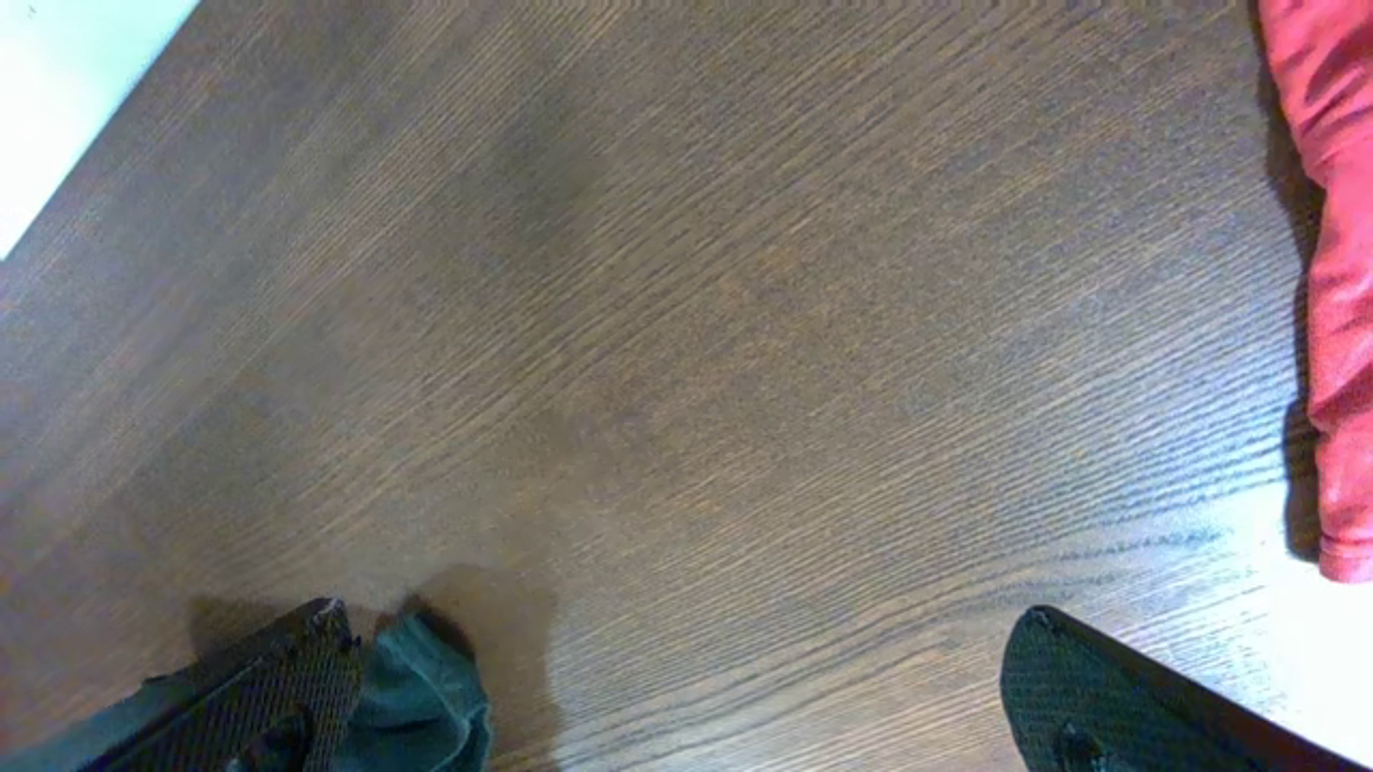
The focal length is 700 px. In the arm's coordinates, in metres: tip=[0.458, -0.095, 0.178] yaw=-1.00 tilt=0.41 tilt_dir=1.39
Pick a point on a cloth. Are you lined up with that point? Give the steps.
Cloth: at (1322, 121)
Going straight down, the gripper lands at: (827, 405)
Offset right in the image ≈ 0.139 m
Offset up in the image ≈ 0.095 m
Image right, in the arm's axes = (cos(yaw), sin(yaw)) = (cos(-1.00), sin(-1.00)) = (0.540, -0.841)
Image up, in the arm's axes = (-sin(yaw), cos(yaw)) = (0.841, 0.540)
Move = offset right × image right + offset up × image up = 0.139 × (0.540, -0.841) + 0.095 × (0.841, 0.540) = (0.155, -0.066) m
New position = tip + move = (0.458, -0.095) + (0.155, -0.066) = (0.613, -0.161) m
Distance to move = √(0.155² + (-0.066)²) = 0.168 m
Lined up (within 0.02 m)? 0.168 ≥ 0.02, so no
